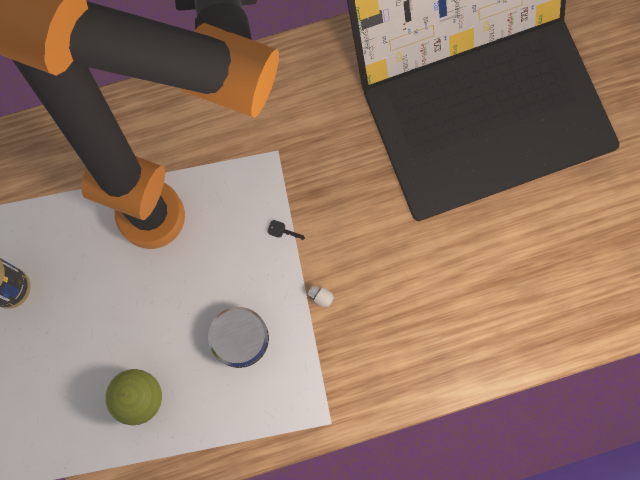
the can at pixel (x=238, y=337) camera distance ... 1.39 metres
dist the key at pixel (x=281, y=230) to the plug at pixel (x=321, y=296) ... 0.12 metres
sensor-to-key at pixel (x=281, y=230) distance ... 1.45 metres
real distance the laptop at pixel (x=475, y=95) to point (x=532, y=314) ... 0.34 metres
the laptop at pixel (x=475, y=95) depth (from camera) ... 1.48 metres
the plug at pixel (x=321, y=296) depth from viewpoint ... 1.41 metres
